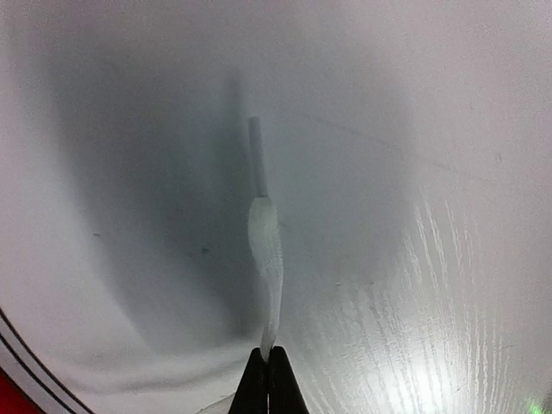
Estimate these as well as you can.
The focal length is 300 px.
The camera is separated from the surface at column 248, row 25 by 8 cm.
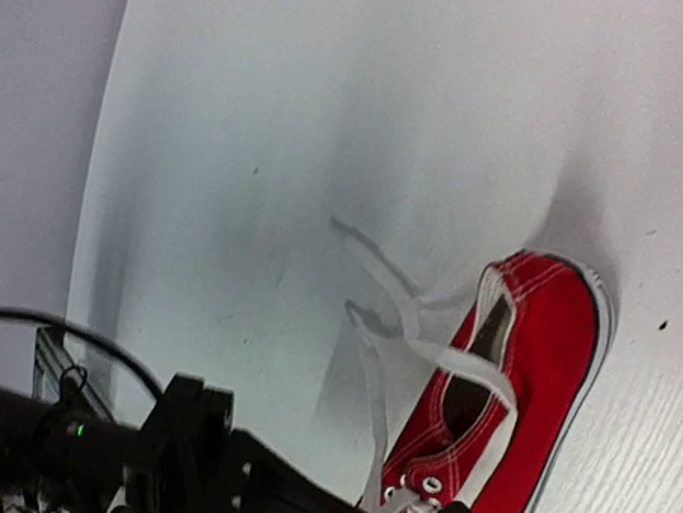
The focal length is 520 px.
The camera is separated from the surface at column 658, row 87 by 21 cm.
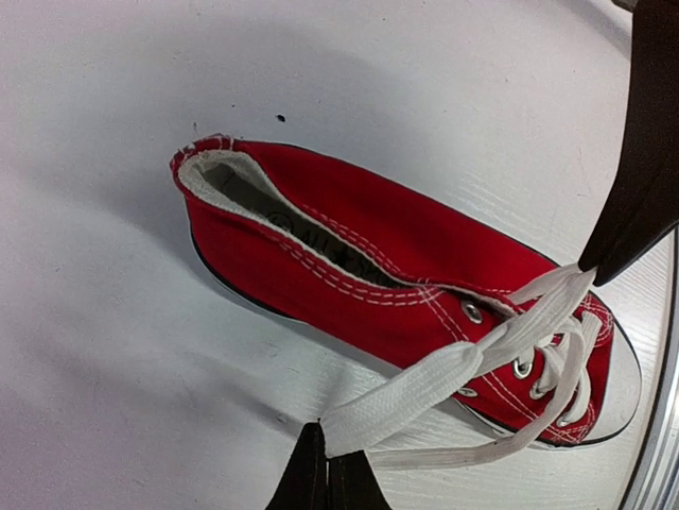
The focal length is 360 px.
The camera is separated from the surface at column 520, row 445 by 12 cm.
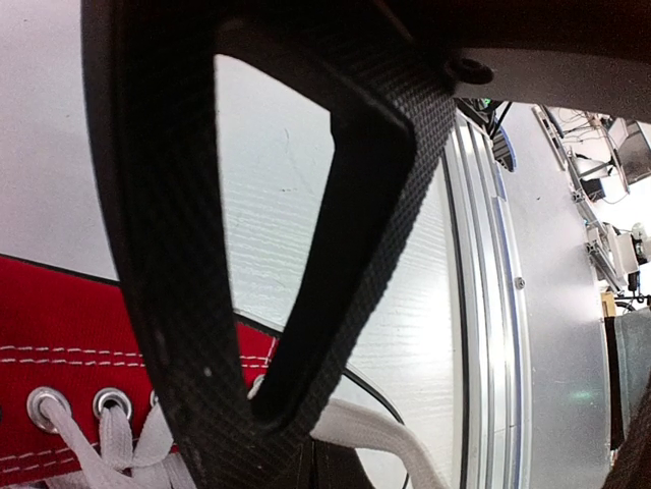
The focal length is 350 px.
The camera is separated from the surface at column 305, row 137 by 19 cm.
